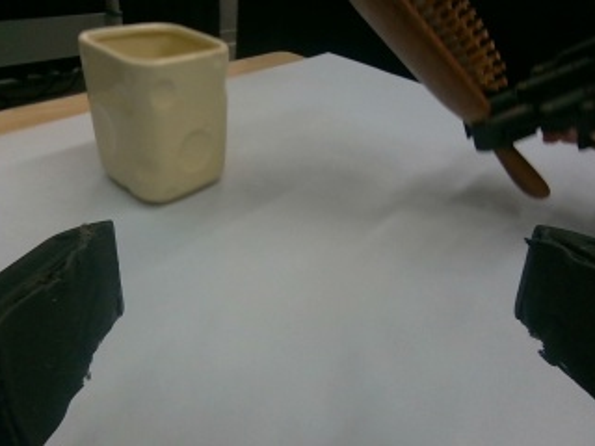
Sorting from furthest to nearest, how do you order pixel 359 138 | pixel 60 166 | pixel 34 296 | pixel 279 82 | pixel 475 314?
pixel 279 82
pixel 359 138
pixel 60 166
pixel 475 314
pixel 34 296

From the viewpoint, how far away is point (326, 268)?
0.921 ft

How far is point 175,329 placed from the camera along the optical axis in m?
0.224

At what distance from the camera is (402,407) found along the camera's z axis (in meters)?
0.208

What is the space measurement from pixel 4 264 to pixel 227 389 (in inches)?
6.43

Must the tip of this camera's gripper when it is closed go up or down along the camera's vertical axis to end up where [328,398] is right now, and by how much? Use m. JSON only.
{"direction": "down", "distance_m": 0.082}

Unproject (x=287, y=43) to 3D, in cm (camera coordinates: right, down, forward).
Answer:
(-3.7, -62.8, 141.0)

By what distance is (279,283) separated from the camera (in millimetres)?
263

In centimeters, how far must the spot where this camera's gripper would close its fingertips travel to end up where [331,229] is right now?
20.2

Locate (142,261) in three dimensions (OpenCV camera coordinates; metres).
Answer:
(-0.102, 0.025, 0.262)

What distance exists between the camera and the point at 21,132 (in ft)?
1.203

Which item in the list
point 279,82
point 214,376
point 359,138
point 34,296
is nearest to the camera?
point 34,296

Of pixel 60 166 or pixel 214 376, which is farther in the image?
pixel 60 166

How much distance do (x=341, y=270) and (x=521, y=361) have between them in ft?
0.393

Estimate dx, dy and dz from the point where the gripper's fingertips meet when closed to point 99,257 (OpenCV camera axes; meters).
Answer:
(-0.045, -0.001, -0.033)

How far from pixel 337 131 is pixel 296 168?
10.3cm

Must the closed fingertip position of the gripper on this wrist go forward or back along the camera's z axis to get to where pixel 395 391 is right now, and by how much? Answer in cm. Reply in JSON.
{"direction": "forward", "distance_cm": 10.1}

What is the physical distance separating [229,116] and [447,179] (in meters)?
0.240

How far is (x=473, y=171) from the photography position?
0.421 meters

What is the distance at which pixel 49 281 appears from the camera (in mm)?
66

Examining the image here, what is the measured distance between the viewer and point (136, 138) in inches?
10.65

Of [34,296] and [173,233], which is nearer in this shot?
[34,296]

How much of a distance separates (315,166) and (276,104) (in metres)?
0.143

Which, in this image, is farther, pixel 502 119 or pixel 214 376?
pixel 502 119

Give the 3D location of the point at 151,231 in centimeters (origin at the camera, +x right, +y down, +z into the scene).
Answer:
(-10.5, 0.6, 28.5)

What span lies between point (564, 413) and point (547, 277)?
18.9 centimetres

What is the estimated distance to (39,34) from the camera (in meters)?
1.461
